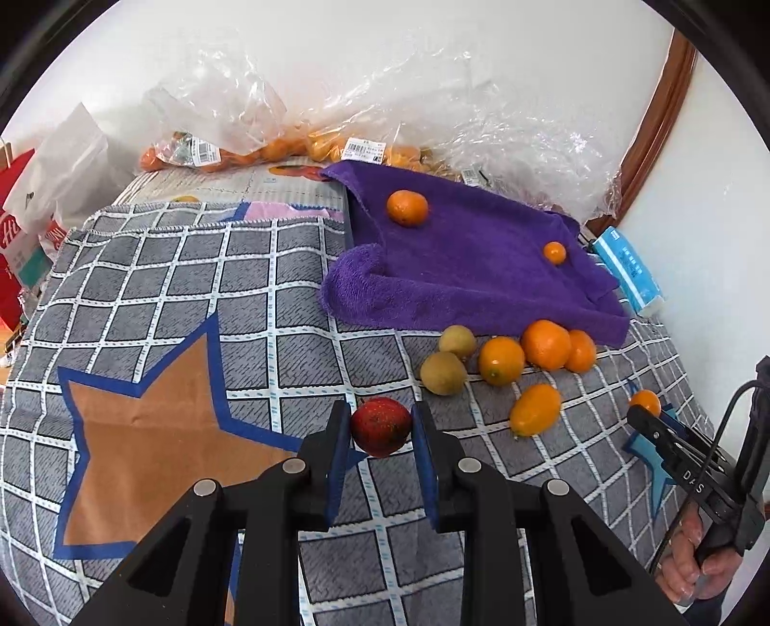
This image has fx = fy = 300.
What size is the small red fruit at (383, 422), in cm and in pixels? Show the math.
Real size ≈ 2.4 cm
Edge pixels: (363, 451), (398, 401)
Size in pixels = √((398 - 363)² + (451 - 401)²) = 61 px
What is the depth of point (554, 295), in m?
0.286
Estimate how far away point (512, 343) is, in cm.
18.7
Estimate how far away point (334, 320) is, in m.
0.196
